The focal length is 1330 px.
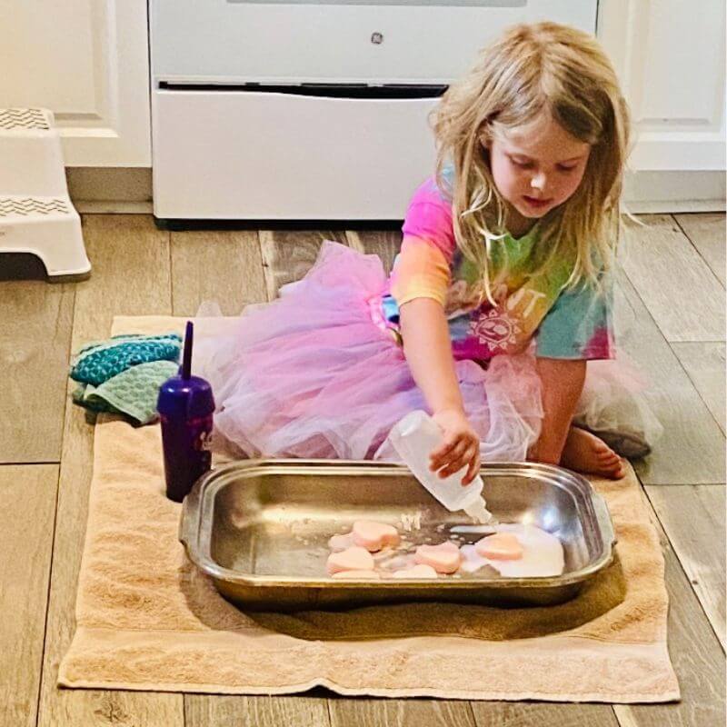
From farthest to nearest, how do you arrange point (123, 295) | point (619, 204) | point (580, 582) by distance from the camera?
1. point (123, 295)
2. point (619, 204)
3. point (580, 582)

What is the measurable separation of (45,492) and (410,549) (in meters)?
0.46

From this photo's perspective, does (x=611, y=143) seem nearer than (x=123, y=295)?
Yes

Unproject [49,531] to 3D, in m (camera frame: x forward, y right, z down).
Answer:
(1.55, -0.37, 0.20)

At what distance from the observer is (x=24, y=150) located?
223cm

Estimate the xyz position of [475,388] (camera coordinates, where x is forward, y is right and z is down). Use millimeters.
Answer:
(1688, 143, 32)

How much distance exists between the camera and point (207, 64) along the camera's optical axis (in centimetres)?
226

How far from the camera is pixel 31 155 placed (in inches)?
88.0

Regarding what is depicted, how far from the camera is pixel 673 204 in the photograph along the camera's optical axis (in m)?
2.61

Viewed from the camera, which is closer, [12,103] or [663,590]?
[663,590]

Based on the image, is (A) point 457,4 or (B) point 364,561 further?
(A) point 457,4

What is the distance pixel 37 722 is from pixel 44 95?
1363 millimetres

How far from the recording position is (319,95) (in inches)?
92.5

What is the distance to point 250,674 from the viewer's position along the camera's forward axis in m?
1.31

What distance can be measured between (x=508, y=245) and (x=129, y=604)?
63 centimetres

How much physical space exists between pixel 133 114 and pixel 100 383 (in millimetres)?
716

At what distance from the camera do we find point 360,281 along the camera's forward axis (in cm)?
189

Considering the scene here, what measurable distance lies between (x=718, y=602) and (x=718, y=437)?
39cm

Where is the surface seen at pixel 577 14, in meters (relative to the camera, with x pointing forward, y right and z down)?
(2.33, 0.38, -0.61)

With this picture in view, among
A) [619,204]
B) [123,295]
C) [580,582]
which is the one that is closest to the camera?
[580,582]

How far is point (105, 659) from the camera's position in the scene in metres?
1.33

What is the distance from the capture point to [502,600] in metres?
1.40

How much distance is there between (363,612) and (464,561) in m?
0.14
